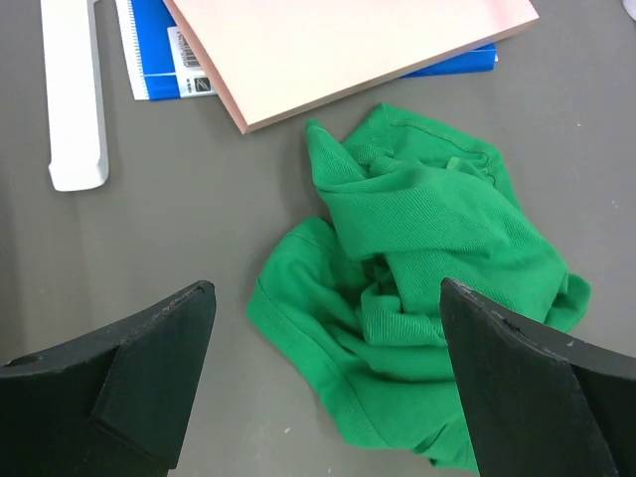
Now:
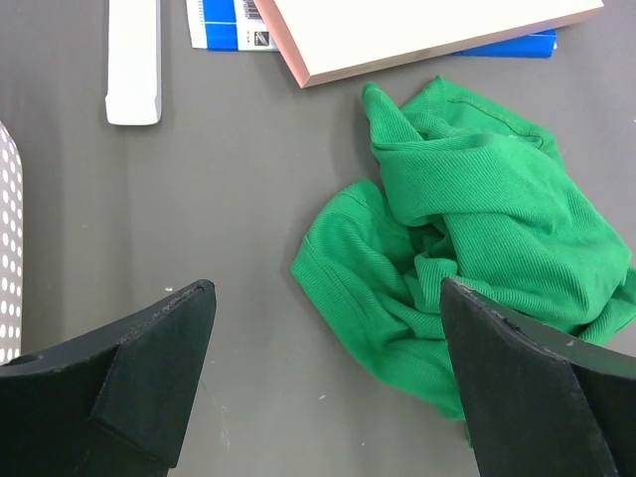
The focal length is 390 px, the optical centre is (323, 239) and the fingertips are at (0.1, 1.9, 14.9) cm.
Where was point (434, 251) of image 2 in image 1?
[382, 282]
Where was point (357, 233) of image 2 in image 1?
[307, 272]
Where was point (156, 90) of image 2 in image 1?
[100, 152]
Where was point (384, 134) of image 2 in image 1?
[324, 176]
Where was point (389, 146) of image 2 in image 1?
[329, 188]
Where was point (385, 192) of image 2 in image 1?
[334, 226]
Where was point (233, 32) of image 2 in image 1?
[173, 81]
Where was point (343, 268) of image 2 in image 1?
[296, 308]
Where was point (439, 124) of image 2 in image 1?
[380, 156]
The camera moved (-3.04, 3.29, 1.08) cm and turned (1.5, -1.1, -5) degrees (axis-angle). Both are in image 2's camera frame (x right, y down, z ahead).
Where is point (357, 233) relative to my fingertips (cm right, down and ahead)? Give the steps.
Match in image 1: (307, 272)
Lens distortion: small
Corrected for the turn = (307, 272) rotated by (-1.5, 1.1, 5) degrees = (311, 281)
Shift in y = 281 - 233 = 48 px
Pixels from centre = 281 - 239 = 42 px
Depth = (focal length * move down - pixels from centre * move ahead) / shift = (390 * 3.29 - 42 * 1.08) / 48 = (1283.1 - 45.36) / 48 = 1237.74 / 48 = 25.8 cm
Right of the camera = (x - centre x) * depth / focal length = (357 - 323) * 25.8 / 390 = 2.2 cm
Down from the camera = (y - centre y) * depth / focal length = (233 - 239) * 25.8 / 390 = -0.4 cm
Offset = (right, down, depth) - fingertips = (2.2, -0.4, 25.8) - (0.1, 1.9, 14.9) = (2.1, -2.3, 10.9) cm
If I closed now, would that point be between the fingertips? no
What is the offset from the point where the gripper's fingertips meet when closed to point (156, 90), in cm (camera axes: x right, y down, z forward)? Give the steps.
Match in image 1: (100, 152)
Lens distortion: small
Corrected for the turn = (100, 152) rotated by (-1.5, 1.1, 5) degrees = (119, 145)
Shift in y = 145 - 90 = 55 px
Pixels from centre = 145 - 239 = -94 px
Depth = (focal length * move down - pixels from centre * move ahead) / shift = (390 * 3.29 - (-94) * 1.08) / 55 = (1283.1 - (-101.52)) / 55 = 1384.62 / 55 = 25.2 cm
Right of the camera ~ -10.9 cm
Down from the camera ~ -9.7 cm
Offset = (right, down, depth) - fingertips = (-10.9, -9.7, 25.2) - (0.1, 1.9, 14.9) = (-11.0, -11.6, 10.3) cm
If I closed now, would that point be between the fingertips? no
